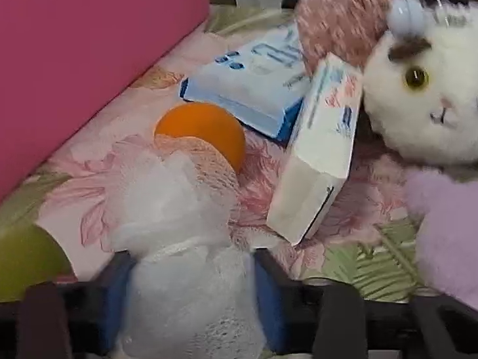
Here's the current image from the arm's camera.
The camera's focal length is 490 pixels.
Input: Considering the gripper fingers open to 1 cm, is the white pack @ (321, 161) too wide to fit between them?
A. Yes
B. No
Output: A
Input: The white plush animal is fixed in place; which horizontal direction should the white pack @ (321, 161) be shifted to reach it?
A. left
B. right
Output: B
Input: From the camera's view, compared with the blue tissue pack @ (262, 75), is the white plush animal right or left?
A. left
B. right
Output: B
Input: Is the blue tissue pack @ (262, 75) supposed to come closer to the camera or go farther from the camera to get to the white plush animal?
A. closer
B. farther
Output: A
Input: In camera depth, does carrying the white pack @ (321, 161) to the blue tissue pack @ (262, 75) take it farther from the lens or closer to the lens?
A. farther
B. closer
Output: A
